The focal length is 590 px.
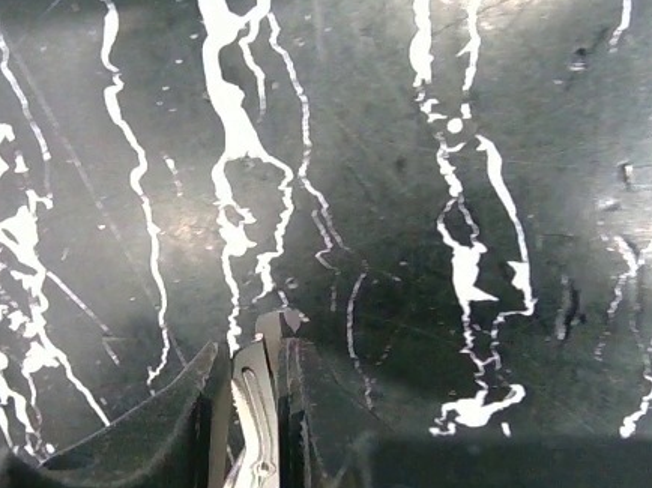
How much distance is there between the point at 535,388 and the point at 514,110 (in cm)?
6.9

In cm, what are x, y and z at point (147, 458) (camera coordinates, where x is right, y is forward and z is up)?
(-2.2, 6.9, -2.6)

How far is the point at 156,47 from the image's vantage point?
0.160 m

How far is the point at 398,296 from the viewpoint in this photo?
0.156m

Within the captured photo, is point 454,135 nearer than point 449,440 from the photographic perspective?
No

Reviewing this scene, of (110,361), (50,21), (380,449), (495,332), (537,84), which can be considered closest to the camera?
(380,449)

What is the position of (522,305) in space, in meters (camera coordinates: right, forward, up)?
(0.047, 0.145, -0.015)

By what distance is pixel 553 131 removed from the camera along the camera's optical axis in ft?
0.429

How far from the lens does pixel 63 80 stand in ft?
0.573

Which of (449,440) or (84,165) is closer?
(449,440)

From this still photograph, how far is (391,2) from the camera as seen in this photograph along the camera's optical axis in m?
0.135

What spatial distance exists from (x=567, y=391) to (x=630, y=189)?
0.051m

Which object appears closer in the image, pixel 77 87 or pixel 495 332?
pixel 495 332

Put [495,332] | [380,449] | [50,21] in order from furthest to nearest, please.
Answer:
[50,21] → [495,332] → [380,449]

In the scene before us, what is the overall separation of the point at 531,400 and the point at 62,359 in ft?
0.541

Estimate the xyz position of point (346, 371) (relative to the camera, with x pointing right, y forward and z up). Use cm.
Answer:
(0.6, 16.9, -3.7)

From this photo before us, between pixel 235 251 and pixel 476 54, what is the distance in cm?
8.3

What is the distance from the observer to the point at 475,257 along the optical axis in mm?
146

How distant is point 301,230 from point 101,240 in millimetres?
72

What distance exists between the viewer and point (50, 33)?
0.562 feet

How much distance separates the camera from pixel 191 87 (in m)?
0.160

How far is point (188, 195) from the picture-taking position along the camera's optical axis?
171 mm
